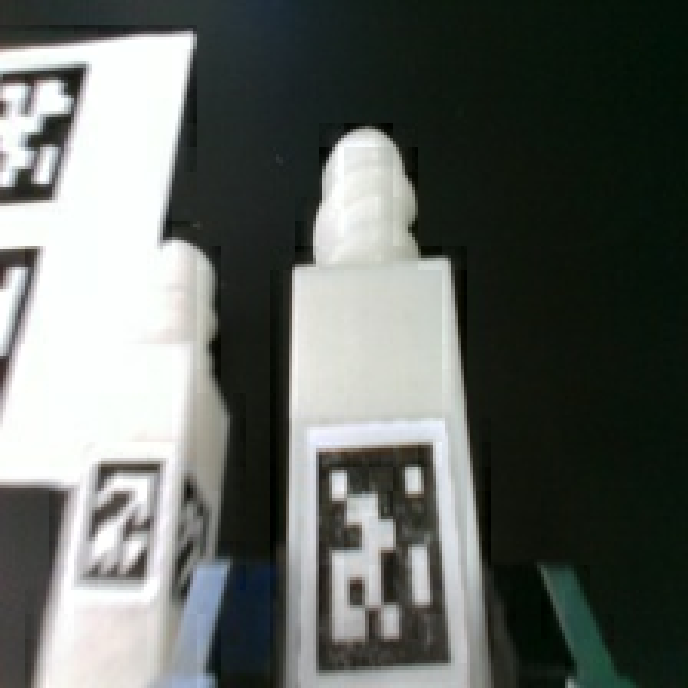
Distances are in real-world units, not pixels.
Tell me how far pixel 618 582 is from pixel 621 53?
0.13 m

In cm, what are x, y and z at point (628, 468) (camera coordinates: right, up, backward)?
(8.5, -2.2, -14.9)

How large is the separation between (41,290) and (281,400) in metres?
0.10

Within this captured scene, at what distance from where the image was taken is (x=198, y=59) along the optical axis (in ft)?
0.74

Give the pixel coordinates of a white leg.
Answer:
(376, 370)

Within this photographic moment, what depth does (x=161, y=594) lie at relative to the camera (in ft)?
0.39

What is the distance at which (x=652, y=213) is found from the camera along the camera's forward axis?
17.6 centimetres

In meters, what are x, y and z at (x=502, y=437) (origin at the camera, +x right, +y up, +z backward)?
(0.049, -0.018, -0.156)

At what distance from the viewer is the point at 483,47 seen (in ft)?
0.69

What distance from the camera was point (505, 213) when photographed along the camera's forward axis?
182mm

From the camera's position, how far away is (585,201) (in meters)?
0.18

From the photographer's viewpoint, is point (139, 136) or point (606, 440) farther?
point (139, 136)

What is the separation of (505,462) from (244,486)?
8.4 centimetres

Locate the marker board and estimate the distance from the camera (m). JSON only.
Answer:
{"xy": [78, 185], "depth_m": 0.205}

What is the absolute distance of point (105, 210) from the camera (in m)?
0.20

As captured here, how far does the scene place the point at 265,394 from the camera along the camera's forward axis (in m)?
0.17

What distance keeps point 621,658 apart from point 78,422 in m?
0.18

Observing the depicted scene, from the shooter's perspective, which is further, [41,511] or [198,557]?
[41,511]
